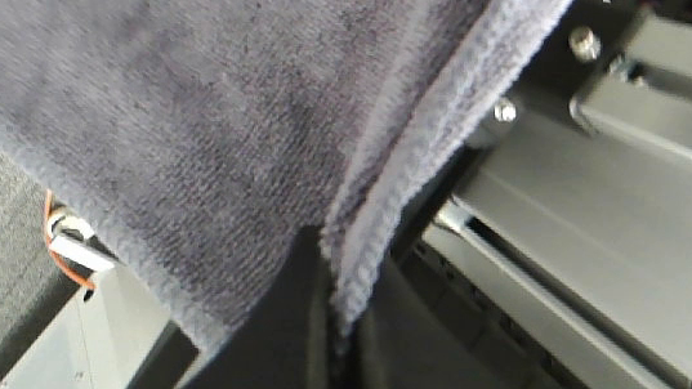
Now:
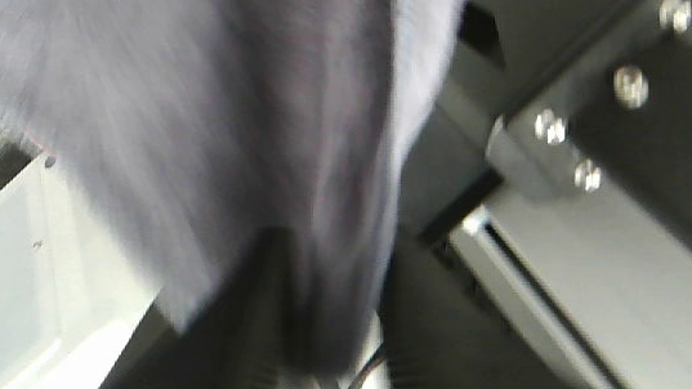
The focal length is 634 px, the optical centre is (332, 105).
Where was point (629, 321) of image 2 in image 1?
[596, 261]
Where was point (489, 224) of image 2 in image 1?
[473, 221]
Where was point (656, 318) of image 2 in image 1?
[617, 252]
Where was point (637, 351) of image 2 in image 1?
[606, 283]
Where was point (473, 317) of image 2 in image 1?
on the gripper
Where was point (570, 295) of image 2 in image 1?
[545, 253]
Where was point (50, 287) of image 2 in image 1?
out of view
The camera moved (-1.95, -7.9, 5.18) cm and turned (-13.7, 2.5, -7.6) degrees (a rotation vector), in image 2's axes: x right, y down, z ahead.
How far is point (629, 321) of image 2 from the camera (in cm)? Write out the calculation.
In image 1: (596, 261)
Lens distortion: small
Without the rotation = (596, 261) rotated by (13.7, -2.5, 7.6) degrees = (544, 135)
Parallax in y = 135 - 321 = -186 px
Pixels from centre = 135 - 105 = 30 px
Depth = (focal length × move down - pixels from centre × move ahead) / parallax = (634 × (-7.9) - 30 × 5.18) / (-186) = (-5008.6 - 155.4) / (-186) = -5164 / (-186) = 27.8 cm
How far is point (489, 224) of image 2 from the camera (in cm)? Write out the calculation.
In image 1: (473, 221)
Lens distortion: small
Without the rotation = (473, 221) rotated by (13.7, -2.5, 7.6) degrees = (436, 84)
Parallax in y = 84 - 224 = -140 px
Pixels from centre = 84 - 105 = -21 px
Depth = (focal length × move down - pixels from centre × move ahead) / parallax = (634 × (-7.9) - (-21) × 5.18) / (-140) = (-5008.6 - (-108.78)) / (-140) = -4899.82 / (-140) = 35.0 cm
